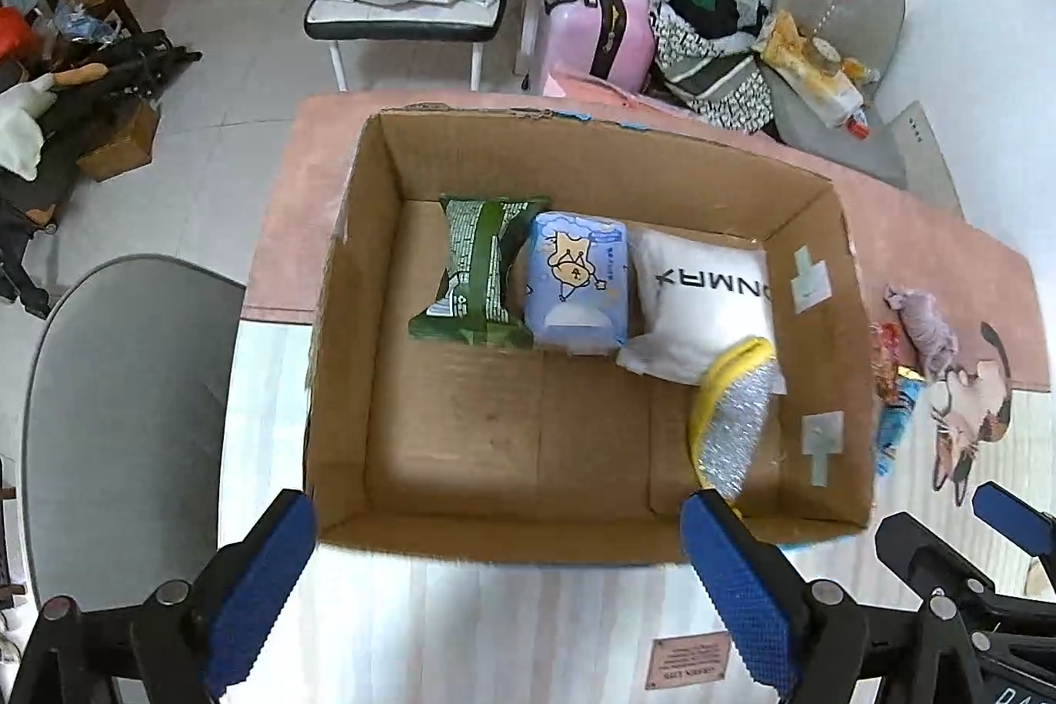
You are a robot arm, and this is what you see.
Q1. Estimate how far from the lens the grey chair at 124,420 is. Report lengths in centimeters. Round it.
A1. 26

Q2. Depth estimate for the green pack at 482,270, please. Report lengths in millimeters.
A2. 290

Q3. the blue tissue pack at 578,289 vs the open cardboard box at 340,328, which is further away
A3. blue tissue pack

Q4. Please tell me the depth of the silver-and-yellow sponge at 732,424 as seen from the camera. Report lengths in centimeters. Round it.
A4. 27

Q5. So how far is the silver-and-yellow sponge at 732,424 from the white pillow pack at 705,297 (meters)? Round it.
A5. 0.09

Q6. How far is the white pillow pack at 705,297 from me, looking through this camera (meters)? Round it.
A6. 0.29

